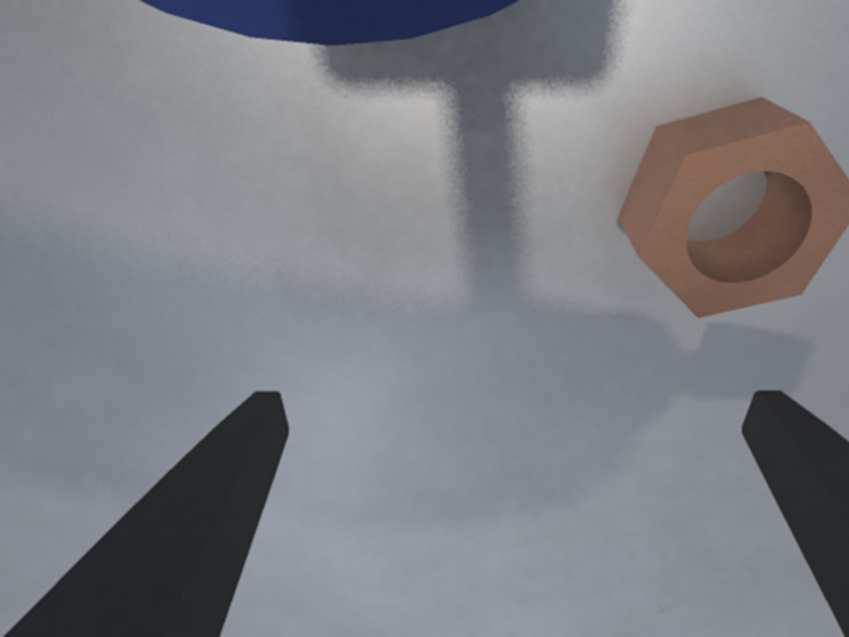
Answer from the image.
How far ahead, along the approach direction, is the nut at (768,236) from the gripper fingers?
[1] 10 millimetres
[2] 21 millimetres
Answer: [2]
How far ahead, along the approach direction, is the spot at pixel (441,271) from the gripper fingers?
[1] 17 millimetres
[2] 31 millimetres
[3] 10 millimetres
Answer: [2]
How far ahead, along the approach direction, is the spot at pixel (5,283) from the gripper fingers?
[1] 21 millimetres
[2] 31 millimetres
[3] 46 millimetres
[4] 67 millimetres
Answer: [2]
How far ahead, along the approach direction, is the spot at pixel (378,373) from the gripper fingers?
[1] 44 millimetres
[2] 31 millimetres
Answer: [2]
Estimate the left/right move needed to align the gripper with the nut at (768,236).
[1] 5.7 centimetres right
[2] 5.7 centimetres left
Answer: [1]
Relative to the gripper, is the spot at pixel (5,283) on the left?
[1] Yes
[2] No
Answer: [1]
